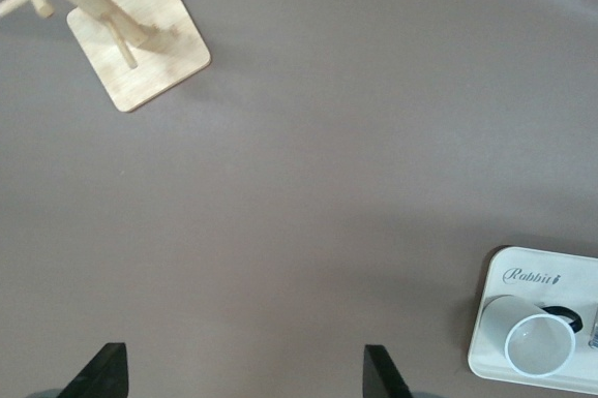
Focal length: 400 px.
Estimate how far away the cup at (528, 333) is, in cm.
56.6
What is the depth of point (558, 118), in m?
0.59
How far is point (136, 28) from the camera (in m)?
0.53
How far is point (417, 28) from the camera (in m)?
0.57
